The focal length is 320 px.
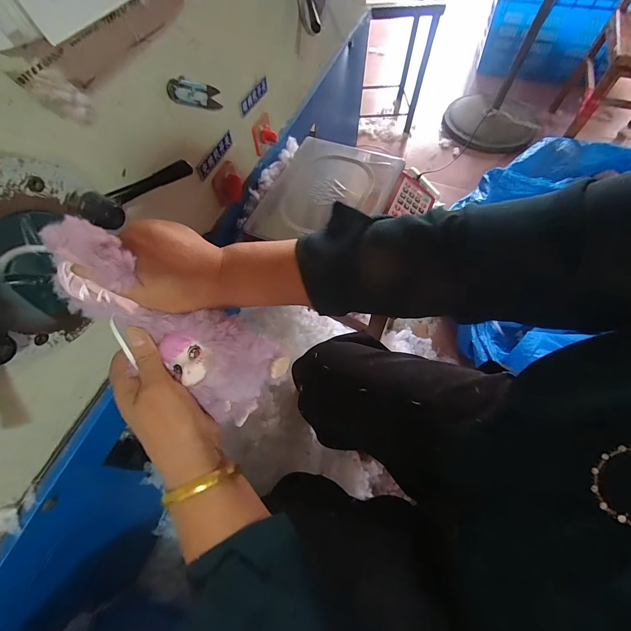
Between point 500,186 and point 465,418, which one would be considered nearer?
point 465,418

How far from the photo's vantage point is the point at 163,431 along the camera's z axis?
246 millimetres

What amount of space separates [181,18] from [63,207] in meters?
0.262

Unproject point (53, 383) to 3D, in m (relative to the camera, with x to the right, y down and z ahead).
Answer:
(-0.310, 0.081, 0.384)

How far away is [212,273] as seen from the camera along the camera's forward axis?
27.0 cm

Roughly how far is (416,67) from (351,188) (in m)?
1.191

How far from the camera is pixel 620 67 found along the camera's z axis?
1117mm

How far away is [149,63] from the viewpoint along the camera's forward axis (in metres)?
0.369

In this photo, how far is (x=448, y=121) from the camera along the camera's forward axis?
5.007 ft

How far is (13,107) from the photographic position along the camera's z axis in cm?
26.7

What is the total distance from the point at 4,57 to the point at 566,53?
88.32 inches

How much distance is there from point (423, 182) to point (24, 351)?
4.508 ft

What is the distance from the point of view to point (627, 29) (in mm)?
1213

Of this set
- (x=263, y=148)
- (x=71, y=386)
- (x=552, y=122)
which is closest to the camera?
(x=71, y=386)

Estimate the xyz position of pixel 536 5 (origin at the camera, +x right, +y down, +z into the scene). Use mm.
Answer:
(998, -1398, 1462)

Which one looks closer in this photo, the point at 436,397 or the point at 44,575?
the point at 436,397

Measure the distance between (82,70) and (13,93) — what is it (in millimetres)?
72

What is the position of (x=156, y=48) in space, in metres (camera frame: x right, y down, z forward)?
(-0.180, -0.302, 0.368)

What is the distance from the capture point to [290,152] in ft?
2.242

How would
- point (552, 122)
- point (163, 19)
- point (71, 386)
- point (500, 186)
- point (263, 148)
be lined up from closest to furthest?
point (163, 19) < point (71, 386) < point (263, 148) < point (500, 186) < point (552, 122)

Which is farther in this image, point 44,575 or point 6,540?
point 44,575

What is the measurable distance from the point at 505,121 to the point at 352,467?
1621 mm

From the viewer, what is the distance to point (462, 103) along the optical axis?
160.9 cm
